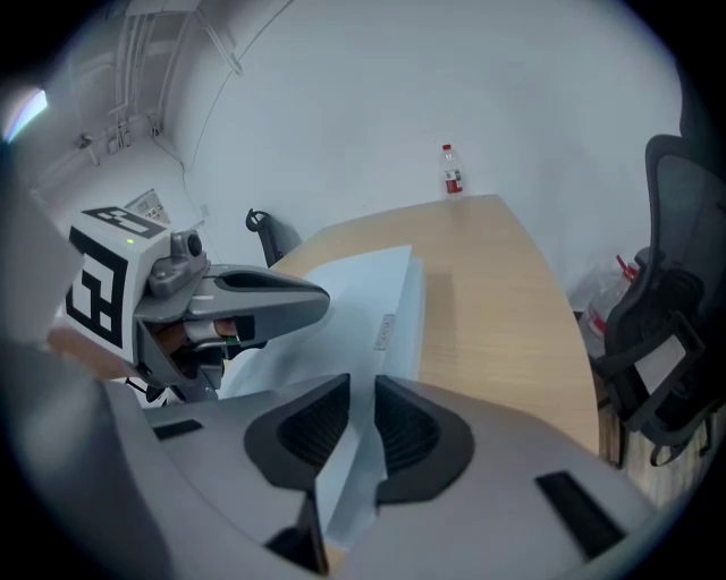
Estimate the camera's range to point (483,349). Roughly 0.182 m from the viewpoint.
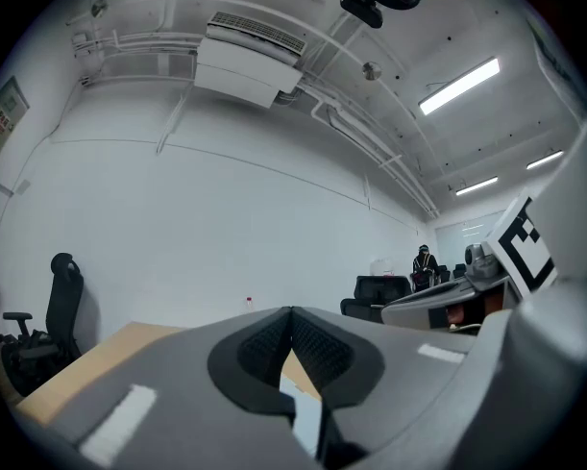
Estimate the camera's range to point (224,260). Roughly 0.991 m from the viewpoint.
